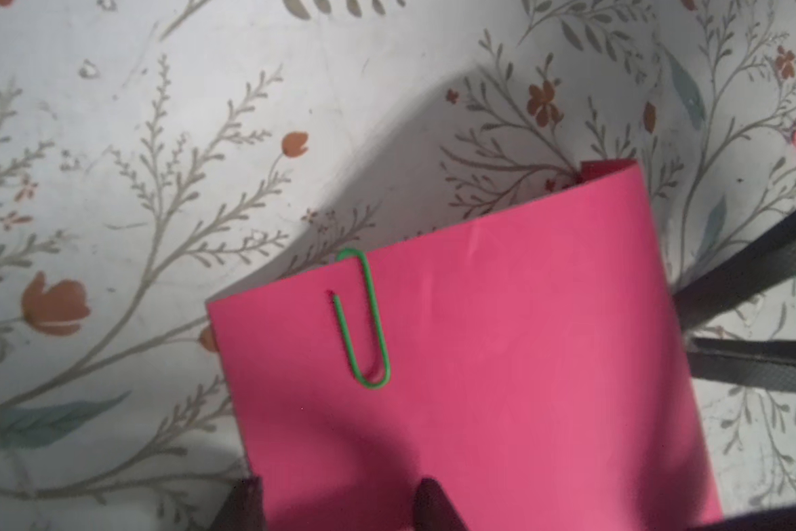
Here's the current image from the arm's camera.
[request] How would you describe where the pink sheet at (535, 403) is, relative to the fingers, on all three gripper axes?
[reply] 4.7 cm right, 0.9 cm up and 1.6 cm forward to get there.
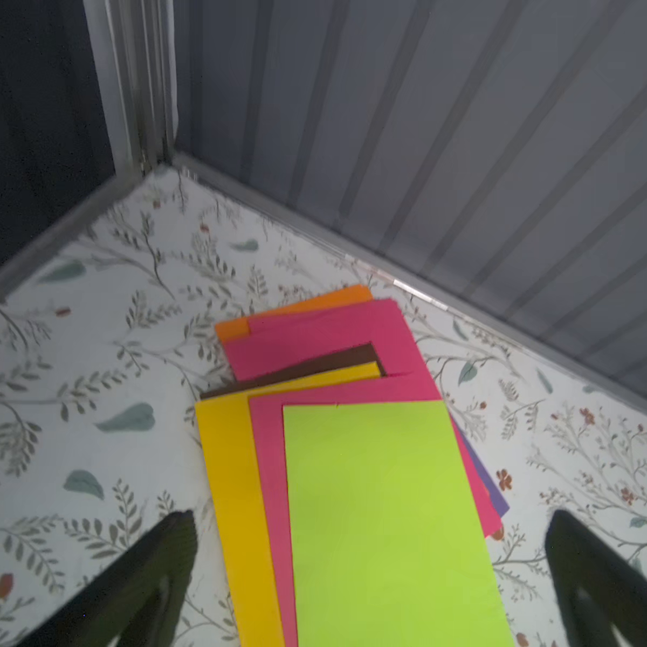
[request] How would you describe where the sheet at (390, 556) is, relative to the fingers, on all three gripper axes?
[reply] 1.7 cm right, 16.0 cm down and 9.4 cm forward to get there.
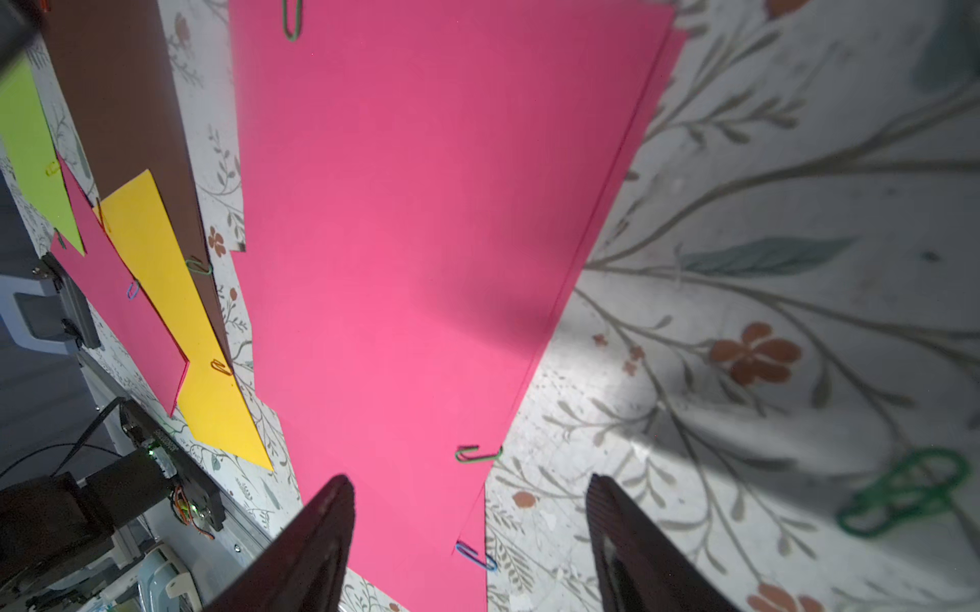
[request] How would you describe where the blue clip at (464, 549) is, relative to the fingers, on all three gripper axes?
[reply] 0.6 cm left, 8.6 cm down and 3.5 cm forward to get there.
